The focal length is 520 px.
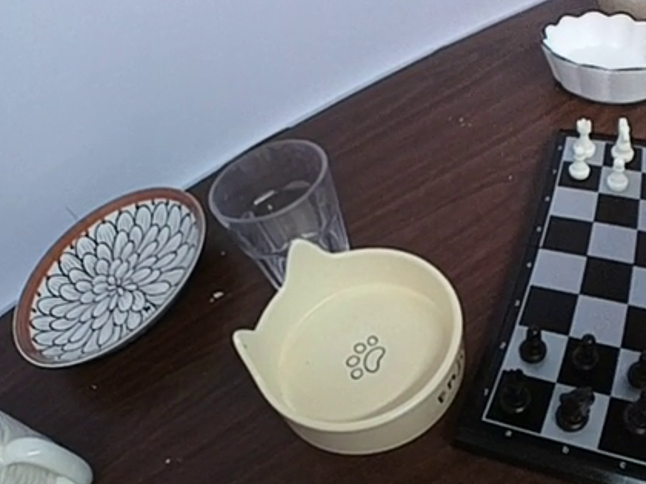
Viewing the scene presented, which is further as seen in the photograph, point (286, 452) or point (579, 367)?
point (286, 452)

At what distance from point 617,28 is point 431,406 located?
46.6 centimetres

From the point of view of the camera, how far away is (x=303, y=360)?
0.325 metres

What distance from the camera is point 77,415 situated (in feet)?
1.187

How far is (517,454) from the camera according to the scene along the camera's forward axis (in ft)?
0.774

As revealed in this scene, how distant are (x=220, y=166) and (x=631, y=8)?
0.493 meters

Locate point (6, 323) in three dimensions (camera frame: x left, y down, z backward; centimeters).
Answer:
(34.5, 8.2, -48.8)

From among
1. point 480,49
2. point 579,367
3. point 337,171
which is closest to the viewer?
point 579,367

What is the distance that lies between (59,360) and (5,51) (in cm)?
29.8

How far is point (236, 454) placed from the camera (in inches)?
11.86

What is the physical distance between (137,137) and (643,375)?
1.632ft

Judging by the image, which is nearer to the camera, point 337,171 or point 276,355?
point 276,355

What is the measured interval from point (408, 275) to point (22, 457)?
0.268 meters

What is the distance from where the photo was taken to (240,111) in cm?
55.9

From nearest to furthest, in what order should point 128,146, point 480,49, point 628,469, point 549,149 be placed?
point 628,469, point 549,149, point 128,146, point 480,49

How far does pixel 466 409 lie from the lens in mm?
262

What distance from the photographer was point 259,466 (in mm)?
291

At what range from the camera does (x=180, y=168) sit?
1.833 ft

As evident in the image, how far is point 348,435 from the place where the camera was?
25.7 centimetres

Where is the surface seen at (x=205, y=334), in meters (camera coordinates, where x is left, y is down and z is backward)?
(0.090, 0.070, -0.383)

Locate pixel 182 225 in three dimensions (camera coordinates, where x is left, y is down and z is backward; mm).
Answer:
(127, -17, -459)

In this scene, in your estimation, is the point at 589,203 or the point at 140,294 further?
the point at 140,294

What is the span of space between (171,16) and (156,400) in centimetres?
36.7
